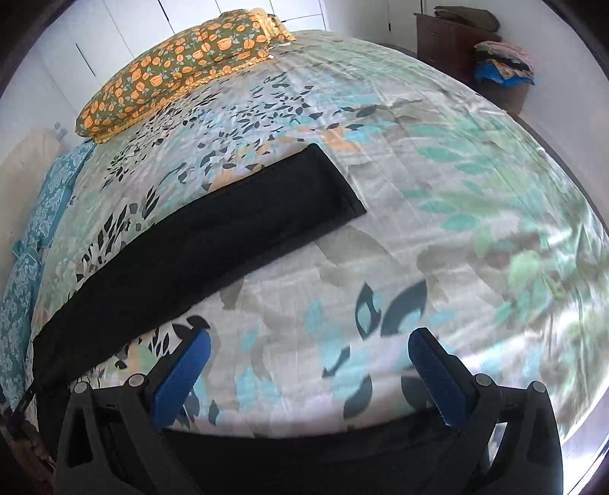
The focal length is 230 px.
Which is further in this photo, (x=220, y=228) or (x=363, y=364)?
(x=220, y=228)

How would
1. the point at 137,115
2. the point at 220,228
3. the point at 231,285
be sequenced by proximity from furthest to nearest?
the point at 137,115 → the point at 220,228 → the point at 231,285

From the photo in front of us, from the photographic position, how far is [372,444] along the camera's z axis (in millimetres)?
135

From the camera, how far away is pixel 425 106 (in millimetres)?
305

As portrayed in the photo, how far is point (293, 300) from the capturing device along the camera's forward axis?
21.6 cm

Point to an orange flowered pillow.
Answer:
(178,64)

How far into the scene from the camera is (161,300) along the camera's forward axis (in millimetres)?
250

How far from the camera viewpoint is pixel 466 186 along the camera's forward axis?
22.5 cm

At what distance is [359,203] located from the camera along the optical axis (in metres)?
0.249

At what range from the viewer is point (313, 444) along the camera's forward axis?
14.6 cm

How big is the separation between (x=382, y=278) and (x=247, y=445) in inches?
7.75

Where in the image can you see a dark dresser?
[445,34]

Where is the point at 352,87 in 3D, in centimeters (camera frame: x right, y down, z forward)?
(9.0, -34.7, 36.7)

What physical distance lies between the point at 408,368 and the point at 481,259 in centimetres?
12.9

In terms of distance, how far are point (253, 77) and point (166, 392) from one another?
2.441 ft

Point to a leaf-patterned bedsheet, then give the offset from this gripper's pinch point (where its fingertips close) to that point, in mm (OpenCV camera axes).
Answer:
(437, 182), offset (153, -130, 107)

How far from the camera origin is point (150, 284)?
0.266 metres

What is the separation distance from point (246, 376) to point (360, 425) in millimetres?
109

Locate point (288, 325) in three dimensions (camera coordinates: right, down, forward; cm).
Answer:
(-1.7, 5.7, 20.5)

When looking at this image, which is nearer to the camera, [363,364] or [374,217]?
[363,364]
